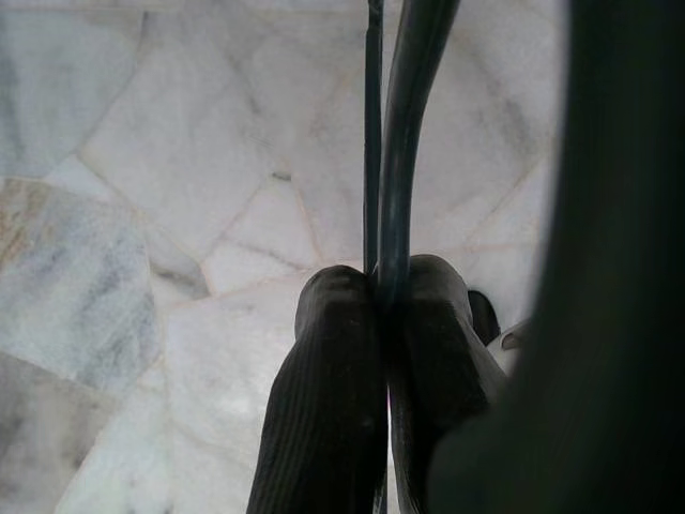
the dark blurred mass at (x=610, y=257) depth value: 6.9 cm
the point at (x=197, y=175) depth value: 72.6 cm
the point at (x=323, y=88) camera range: 68.6 cm
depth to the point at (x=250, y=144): 70.8 cm
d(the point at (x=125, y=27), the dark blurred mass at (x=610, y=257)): 90.7 cm
